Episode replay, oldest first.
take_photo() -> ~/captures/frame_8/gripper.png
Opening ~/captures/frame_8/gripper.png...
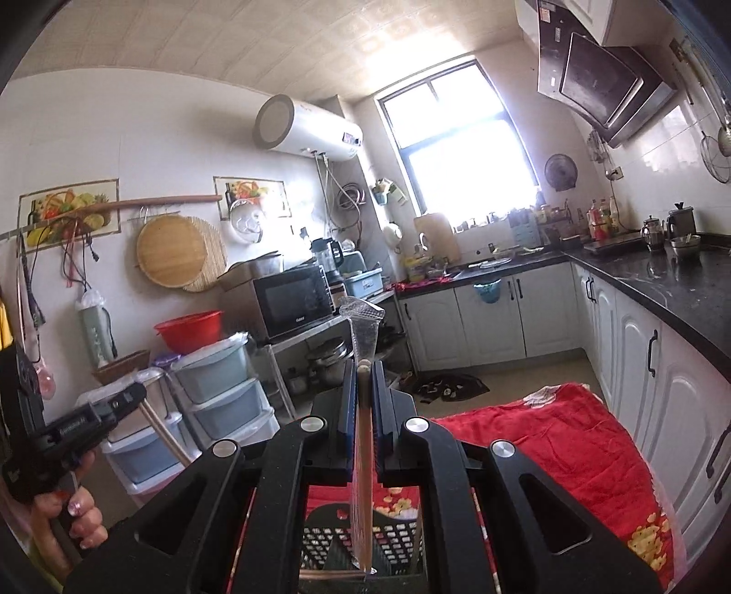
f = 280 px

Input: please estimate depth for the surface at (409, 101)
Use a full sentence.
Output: The camera sees the surface at (409, 101) at a depth of 7 ft.
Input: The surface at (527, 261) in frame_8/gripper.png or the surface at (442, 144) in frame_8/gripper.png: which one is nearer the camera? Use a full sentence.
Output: Between the surface at (527, 261) in frame_8/gripper.png and the surface at (442, 144) in frame_8/gripper.png, the one more in the foreground is the surface at (527, 261) in frame_8/gripper.png.
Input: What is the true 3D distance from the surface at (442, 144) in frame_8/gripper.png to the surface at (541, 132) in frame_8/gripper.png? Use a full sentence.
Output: The surface at (541, 132) in frame_8/gripper.png lies at a distance from the surface at (442, 144) in frame_8/gripper.png of about 3 ft.
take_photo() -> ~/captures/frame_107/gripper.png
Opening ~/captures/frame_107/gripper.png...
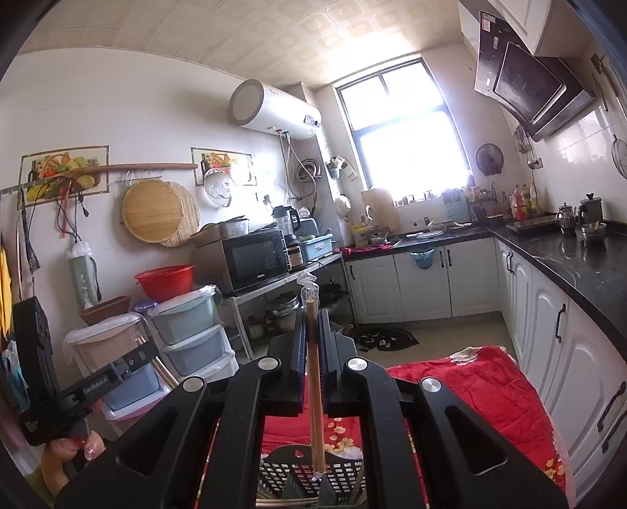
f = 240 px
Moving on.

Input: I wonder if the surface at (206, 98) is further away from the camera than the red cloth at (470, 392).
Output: Yes
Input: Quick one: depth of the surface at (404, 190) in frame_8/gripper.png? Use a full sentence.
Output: The range from the camera to the surface at (404, 190) in frame_8/gripper.png is 8 ft.
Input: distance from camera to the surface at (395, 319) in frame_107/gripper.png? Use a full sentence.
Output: The surface at (395, 319) in frame_107/gripper.png is at a depth of 6 ft.
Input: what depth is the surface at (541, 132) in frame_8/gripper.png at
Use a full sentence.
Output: The range from the camera to the surface at (541, 132) in frame_8/gripper.png is 5 ft.
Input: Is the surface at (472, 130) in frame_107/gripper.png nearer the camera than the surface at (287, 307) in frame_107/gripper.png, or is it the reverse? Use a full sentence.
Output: Looking at the surface at (472, 130) in frame_107/gripper.png and the surface at (287, 307) in frame_107/gripper.png, the camera sits closer to the surface at (287, 307) in frame_107/gripper.png.
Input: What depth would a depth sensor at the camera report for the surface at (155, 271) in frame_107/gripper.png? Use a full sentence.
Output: The surface at (155, 271) in frame_107/gripper.png appears at a camera distance of 3 ft.
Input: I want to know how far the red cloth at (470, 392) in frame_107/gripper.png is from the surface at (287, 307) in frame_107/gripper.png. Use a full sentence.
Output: The real-world distance between the red cloth at (470, 392) in frame_107/gripper.png and the surface at (287, 307) in frame_107/gripper.png is approximately 4 ft.
